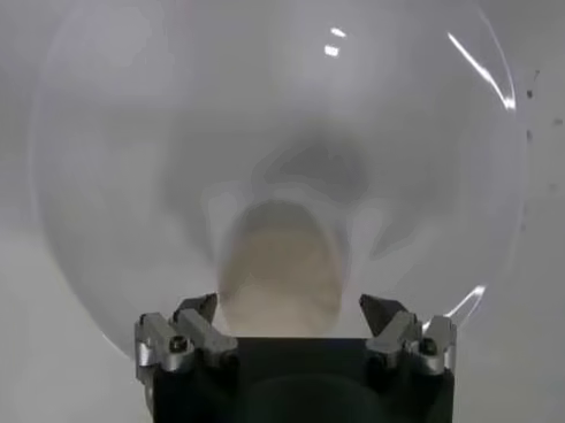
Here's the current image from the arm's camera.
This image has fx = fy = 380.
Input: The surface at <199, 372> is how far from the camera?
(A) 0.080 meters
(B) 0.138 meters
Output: B
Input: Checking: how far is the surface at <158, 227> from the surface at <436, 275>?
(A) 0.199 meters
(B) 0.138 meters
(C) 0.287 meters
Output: A
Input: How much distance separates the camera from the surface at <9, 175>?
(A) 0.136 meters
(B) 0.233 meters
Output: B
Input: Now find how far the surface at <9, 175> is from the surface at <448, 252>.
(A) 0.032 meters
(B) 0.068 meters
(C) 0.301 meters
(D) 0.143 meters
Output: C
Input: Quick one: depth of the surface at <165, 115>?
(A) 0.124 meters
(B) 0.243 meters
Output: B
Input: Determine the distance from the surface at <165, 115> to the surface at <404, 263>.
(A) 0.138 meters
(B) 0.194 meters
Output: B
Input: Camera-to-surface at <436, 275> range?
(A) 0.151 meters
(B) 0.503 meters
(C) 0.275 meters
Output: C
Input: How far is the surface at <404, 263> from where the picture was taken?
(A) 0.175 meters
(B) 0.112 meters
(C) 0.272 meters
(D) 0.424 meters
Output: C
